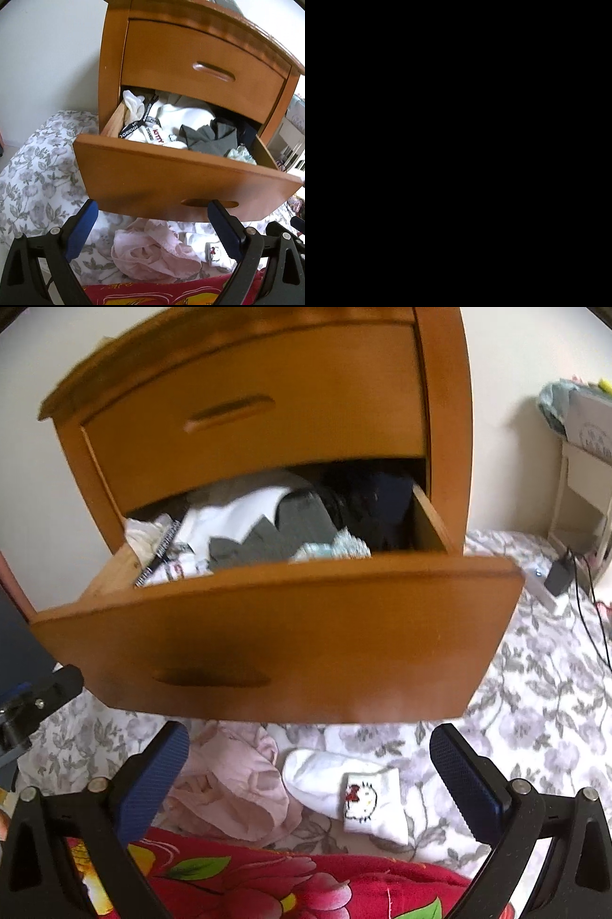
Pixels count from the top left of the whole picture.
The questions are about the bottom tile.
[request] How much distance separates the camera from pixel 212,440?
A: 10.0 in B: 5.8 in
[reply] A
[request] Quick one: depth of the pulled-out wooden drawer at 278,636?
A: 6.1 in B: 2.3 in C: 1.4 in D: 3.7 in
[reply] A
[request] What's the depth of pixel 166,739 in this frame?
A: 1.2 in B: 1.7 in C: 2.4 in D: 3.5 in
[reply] D
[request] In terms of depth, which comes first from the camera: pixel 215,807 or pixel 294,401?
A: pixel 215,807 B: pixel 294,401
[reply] B
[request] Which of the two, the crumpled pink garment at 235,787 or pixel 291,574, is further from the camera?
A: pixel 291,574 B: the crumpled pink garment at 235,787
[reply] B
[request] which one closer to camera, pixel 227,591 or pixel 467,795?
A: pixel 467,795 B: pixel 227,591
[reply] A
